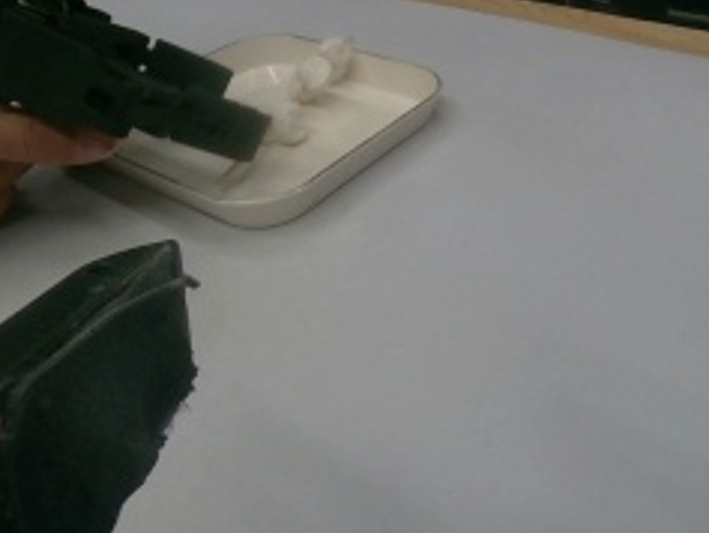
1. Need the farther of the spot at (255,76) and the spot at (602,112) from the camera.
the spot at (255,76)
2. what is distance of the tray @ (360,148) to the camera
approximately 294mm
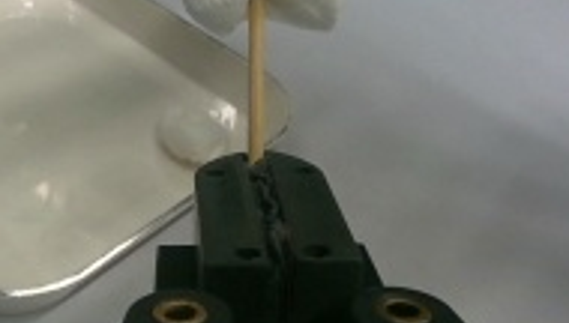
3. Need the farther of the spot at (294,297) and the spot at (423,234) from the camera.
the spot at (423,234)
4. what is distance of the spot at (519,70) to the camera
approximately 369mm
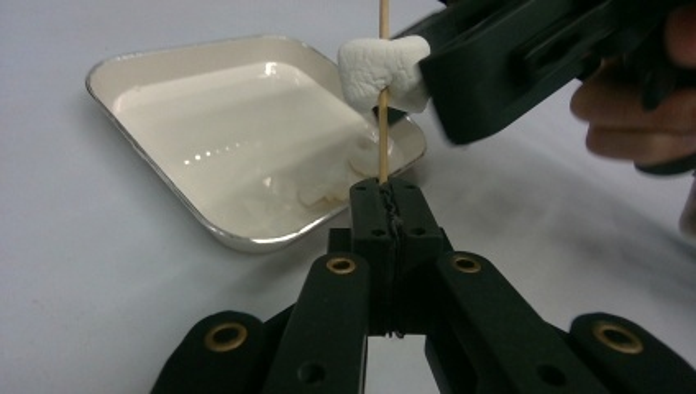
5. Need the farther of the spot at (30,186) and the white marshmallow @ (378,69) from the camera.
the spot at (30,186)
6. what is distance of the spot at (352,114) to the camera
approximately 252mm
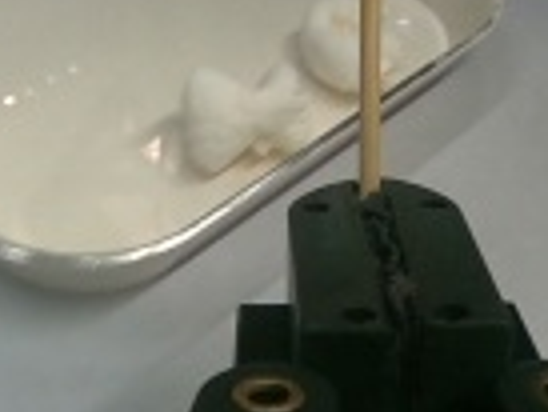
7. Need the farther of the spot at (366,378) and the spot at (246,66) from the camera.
the spot at (246,66)
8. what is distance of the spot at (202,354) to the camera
approximately 159mm
